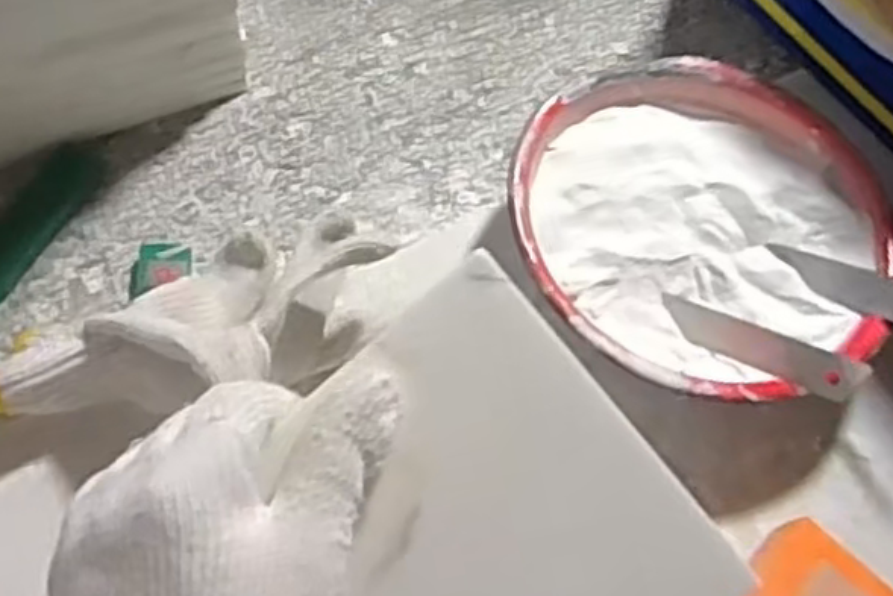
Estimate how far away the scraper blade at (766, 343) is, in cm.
41.4
